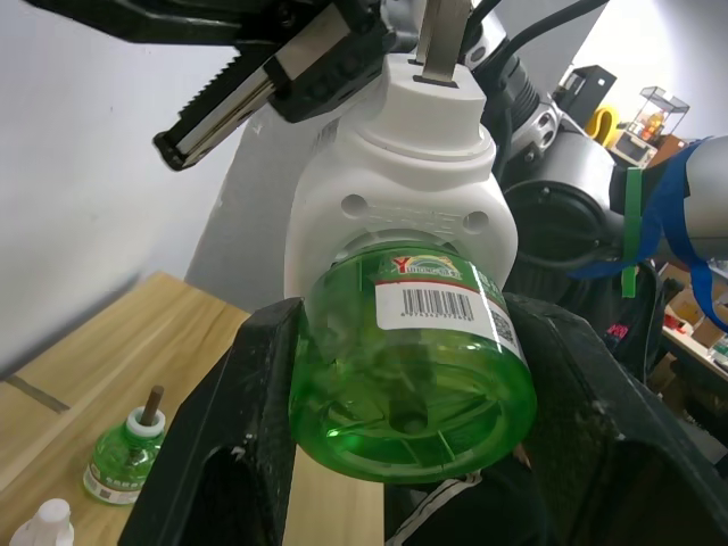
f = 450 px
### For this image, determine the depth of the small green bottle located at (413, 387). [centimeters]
The depth of the small green bottle located at (413, 387) is 7.0 centimeters.

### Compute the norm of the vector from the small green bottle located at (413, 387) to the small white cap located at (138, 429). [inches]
The real-world distance between the small green bottle located at (413, 387) and the small white cap located at (138, 429) is approximately 11.7 inches.

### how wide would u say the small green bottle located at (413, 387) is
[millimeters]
In reality, the small green bottle located at (413, 387) is 38 millimeters wide.

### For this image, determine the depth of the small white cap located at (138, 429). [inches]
The distance between the lens and the small white cap located at (138, 429) is 11.9 inches.

